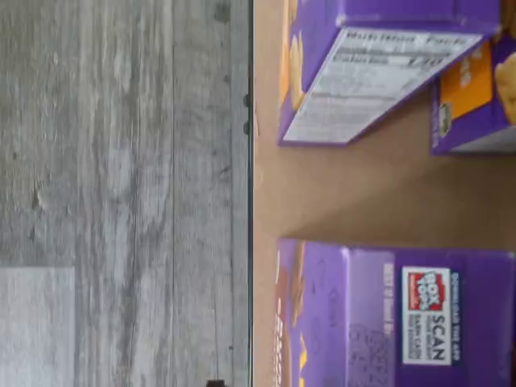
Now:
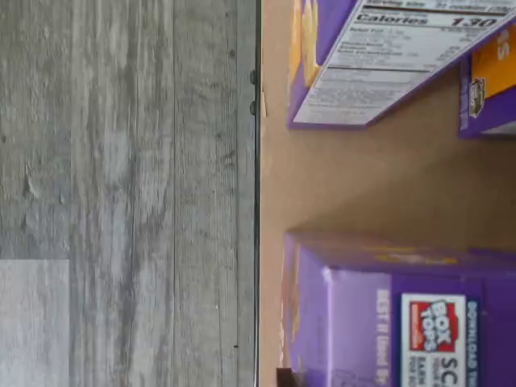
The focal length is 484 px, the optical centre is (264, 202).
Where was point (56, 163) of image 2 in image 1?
[63, 178]
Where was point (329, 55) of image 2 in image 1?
[312, 85]
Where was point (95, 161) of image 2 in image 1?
[100, 176]
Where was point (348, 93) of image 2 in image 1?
[330, 116]
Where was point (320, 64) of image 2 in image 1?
[305, 92]
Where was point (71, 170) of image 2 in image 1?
[78, 185]
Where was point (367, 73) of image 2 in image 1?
[344, 100]
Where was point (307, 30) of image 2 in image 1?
[294, 63]
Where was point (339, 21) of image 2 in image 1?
[319, 60]
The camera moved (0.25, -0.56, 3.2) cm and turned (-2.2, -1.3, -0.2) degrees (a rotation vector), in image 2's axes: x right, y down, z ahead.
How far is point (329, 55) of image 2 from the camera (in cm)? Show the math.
In image 1: (312, 85)
Lens distortion: small
Without the rotation = (312, 85) rotated by (2.2, 1.3, 0.2) degrees = (324, 65)
Parallax in y = 65 - 55 = 10 px
Pixels from centre = 65 - 202 = -137 px
Depth = (focal length × move down - pixels from centre × move ahead) / parallax = (484 × (-0.56) - (-137) × 3.2) / 10 = (-271.04 - (-438.4)) / 10 = 167.36 / 10 = 16.7 cm
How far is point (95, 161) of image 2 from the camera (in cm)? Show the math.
In image 1: (100, 176)
Lens distortion: small
Without the rotation = (100, 176) rotated by (2.2, 1.3, 0.2) degrees = (112, 157)
Parallax in x = 112 - 95 = 17 px
Pixels from centre = 112 - 264 = -152 px
Depth = (focal length × move right - pixels from centre × move ahead) / parallax = (484 × 0.25 - (-152) × 3.2) / 17 = (121 - (-486.4)) / 17 = 607.4 / 17 = 35.7 cm
